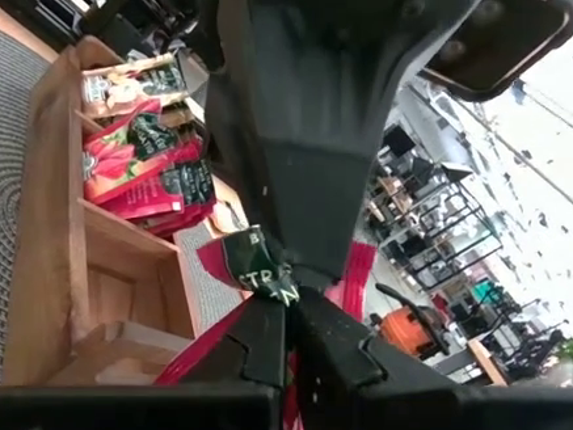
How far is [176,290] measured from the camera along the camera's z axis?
221 mm

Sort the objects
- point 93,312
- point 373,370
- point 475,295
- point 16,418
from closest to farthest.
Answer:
point 16,418
point 373,370
point 93,312
point 475,295

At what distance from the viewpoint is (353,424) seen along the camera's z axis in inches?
2.40

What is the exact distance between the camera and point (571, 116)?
354.3 cm

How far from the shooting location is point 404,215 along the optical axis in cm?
458.6

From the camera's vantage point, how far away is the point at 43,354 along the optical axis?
0.479ft

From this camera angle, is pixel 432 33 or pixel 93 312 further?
pixel 93 312

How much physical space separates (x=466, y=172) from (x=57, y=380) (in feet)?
15.356

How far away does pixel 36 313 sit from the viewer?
16.0cm

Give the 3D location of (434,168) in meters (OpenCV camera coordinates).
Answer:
(1.508, -0.478, 4.539)

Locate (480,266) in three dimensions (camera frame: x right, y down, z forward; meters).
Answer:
(1.869, 0.506, 4.302)

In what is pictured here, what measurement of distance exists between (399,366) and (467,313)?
4.630m

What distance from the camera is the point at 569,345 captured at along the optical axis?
217.4 centimetres

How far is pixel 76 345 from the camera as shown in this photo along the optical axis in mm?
142

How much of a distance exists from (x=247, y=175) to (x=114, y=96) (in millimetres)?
178

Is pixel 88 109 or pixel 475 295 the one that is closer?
pixel 88 109

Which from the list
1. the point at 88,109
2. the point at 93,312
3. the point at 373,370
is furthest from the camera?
the point at 88,109

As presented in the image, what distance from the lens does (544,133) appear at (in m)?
3.935

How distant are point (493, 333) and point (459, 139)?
1.911 m

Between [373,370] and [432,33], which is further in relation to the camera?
[432,33]

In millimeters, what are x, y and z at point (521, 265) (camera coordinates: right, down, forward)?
(2177, 475, 4168)

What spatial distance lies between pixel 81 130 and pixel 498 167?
461.6cm

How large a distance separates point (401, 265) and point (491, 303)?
0.878 meters
